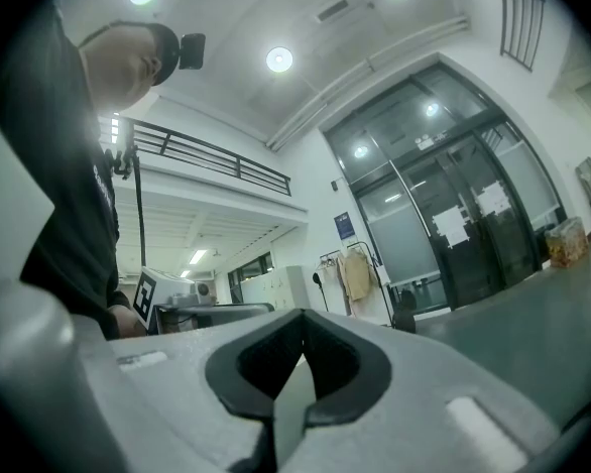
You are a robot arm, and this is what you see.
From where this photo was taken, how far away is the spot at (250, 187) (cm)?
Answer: About 222.0 centimetres.
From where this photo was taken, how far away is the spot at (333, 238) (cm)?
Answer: About 273.8 centimetres.
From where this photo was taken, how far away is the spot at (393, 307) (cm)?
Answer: About 221.6 centimetres.
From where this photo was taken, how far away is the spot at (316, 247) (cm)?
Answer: About 296.3 centimetres.
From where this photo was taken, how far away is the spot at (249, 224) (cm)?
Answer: About 308.9 centimetres.
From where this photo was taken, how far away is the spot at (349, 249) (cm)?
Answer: About 233.1 centimetres.
